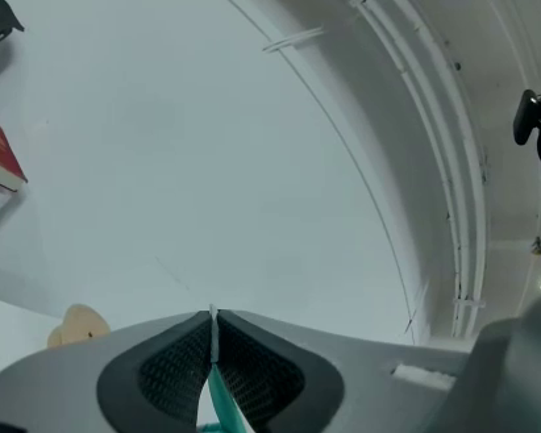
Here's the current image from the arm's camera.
Q: Compute the norm of the vector from the surface at (369, 217) to the surface at (373, 280). In m, please. No need to be exact. Reply in plain English.
A: About 0.41 m, straight-line.
Q: The surface at (121, 92) — depth, in m? No need to be exact. Reply in plain English.
A: It's roughly 0.49 m from the lens.
Q: Which one is more distant from the lens: the surface at (292, 304) or the surface at (373, 280)? Reply in plain English.
A: It's the surface at (373, 280).
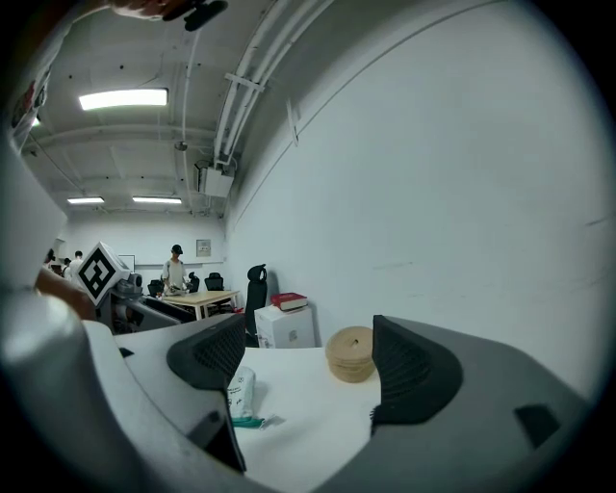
Q: Compute the norm of the vector from the surface at (369, 315) to the surface at (208, 248). In m, please. No need to be exact. Reply in plain English.
A: About 5.24 m, straight-line.
Q: The surface at (375, 167) — depth, in m? No need to be exact. Reply in plain English.
A: It's roughly 0.56 m from the lens.
Q: Which one is more distant from the lens: the surface at (225, 264) or the surface at (234, 207)? Reply in plain English.
A: It's the surface at (225, 264).
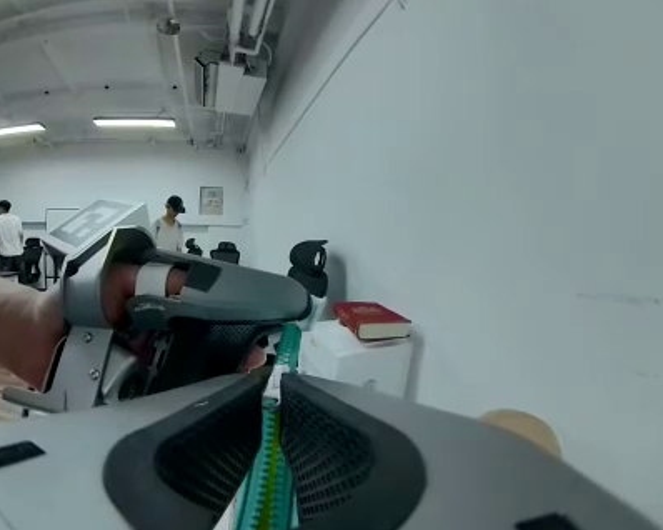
Q: Compute the norm of the vector from the surface at (232, 119) to the surface at (110, 92). In m, please. No need to be exact. Reply in plain English.
A: About 2.08 m, straight-line.
Q: The surface at (157, 184) — depth, in m? No need to be exact. Reply in plain English.
A: It's roughly 4.05 m from the lens.
Q: Which one is more distant from the lens: the surface at (234, 215) or the surface at (472, 145)? Reply in plain English.
A: It's the surface at (234, 215).
